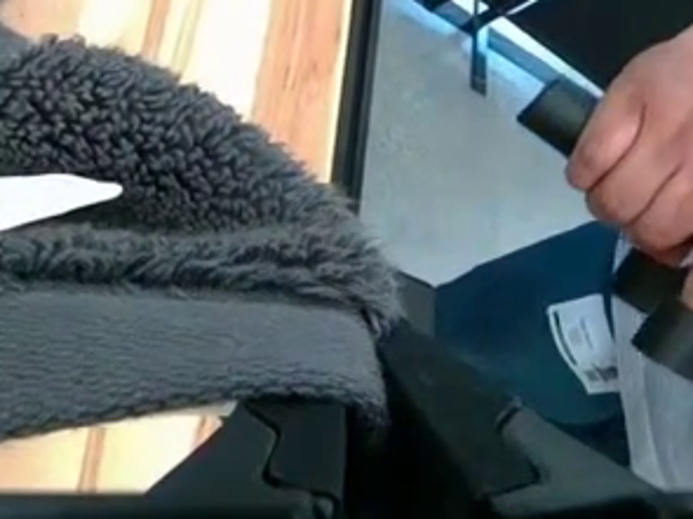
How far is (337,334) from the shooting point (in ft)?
0.306

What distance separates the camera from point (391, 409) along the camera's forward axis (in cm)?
8.6

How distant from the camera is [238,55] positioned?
1.193ft

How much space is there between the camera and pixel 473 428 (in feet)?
0.235

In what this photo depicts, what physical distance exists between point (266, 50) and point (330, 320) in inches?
12.07

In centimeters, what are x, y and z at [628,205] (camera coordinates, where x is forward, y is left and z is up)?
(31.4, -11.3, 2.2)

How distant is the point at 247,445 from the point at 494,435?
0.022m

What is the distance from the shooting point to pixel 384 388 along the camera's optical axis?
86mm

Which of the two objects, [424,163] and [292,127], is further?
[424,163]

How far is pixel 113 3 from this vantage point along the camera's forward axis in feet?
1.065

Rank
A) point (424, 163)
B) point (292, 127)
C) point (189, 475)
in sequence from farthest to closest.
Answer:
1. point (424, 163)
2. point (292, 127)
3. point (189, 475)

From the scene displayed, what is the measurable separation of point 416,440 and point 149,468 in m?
0.242

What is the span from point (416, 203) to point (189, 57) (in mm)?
1135

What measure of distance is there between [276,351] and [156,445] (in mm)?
233

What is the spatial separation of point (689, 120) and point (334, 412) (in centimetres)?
27.9

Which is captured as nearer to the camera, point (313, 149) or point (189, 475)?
point (189, 475)

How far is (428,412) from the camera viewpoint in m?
0.075

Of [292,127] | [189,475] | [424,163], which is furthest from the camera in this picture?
[424,163]

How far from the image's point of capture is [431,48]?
1.568m

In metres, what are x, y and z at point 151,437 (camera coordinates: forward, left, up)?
(0.299, 0.077, -0.070)

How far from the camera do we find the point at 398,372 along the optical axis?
0.085 meters

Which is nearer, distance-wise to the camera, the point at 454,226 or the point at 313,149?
the point at 313,149

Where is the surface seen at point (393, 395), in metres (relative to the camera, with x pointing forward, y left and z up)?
(0.084, -0.005, -0.015)
